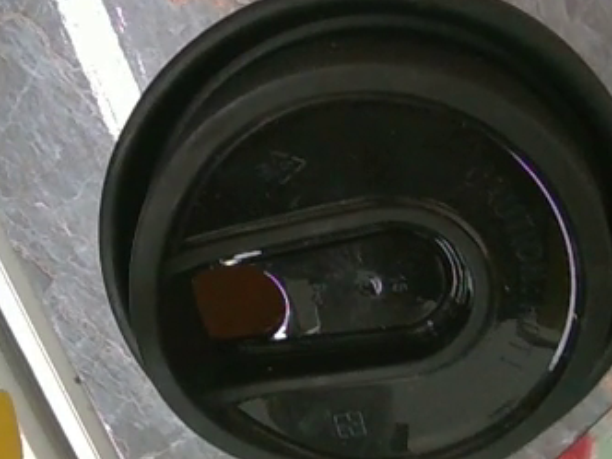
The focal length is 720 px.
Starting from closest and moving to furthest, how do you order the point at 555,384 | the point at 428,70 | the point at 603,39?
the point at 428,70 → the point at 555,384 → the point at 603,39

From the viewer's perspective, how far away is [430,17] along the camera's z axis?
10.5 cm

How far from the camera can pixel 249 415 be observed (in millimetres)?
129

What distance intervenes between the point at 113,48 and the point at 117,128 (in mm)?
25

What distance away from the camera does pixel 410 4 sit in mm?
104

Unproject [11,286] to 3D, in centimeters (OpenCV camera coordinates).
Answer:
(-10.2, 1.9, 25.4)

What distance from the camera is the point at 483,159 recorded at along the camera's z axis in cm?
10.5

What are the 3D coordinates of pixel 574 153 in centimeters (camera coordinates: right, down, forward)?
(3.9, -1.1, 10.2)

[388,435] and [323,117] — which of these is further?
[388,435]

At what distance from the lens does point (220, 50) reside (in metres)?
0.11

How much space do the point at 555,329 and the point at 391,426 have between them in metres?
0.03

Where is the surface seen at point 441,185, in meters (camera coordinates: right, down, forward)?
(0.020, -0.007, 0.107)

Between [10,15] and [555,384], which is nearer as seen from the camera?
[555,384]

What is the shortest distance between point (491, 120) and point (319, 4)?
3.1 cm

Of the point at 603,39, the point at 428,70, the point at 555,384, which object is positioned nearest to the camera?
the point at 428,70

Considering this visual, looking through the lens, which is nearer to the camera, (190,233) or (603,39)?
(190,233)

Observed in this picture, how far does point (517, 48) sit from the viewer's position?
0.10 meters

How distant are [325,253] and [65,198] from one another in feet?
0.49

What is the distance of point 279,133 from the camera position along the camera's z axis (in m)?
0.11

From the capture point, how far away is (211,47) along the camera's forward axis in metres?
0.11

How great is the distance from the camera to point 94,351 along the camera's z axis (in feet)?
0.86

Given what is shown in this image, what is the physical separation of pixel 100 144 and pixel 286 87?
0.15 meters
